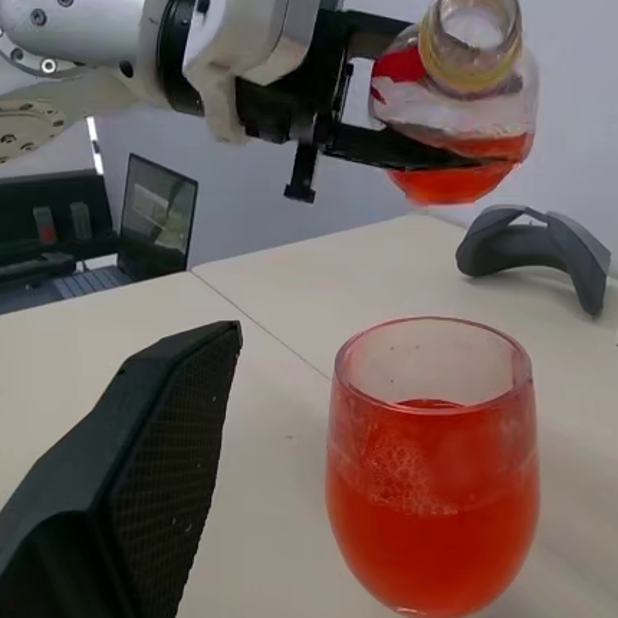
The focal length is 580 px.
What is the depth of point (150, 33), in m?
0.23
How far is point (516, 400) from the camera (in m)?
0.19
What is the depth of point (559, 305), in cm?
59.7
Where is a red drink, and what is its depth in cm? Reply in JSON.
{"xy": [433, 522], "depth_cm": 18.0}
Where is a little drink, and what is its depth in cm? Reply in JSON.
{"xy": [447, 178], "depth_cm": 22.8}
